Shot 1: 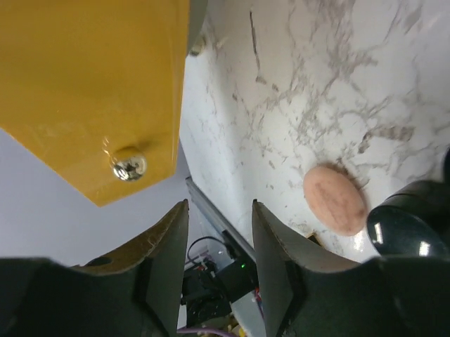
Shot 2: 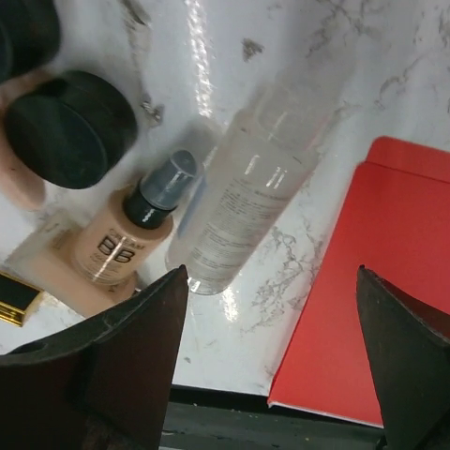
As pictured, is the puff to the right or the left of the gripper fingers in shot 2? left
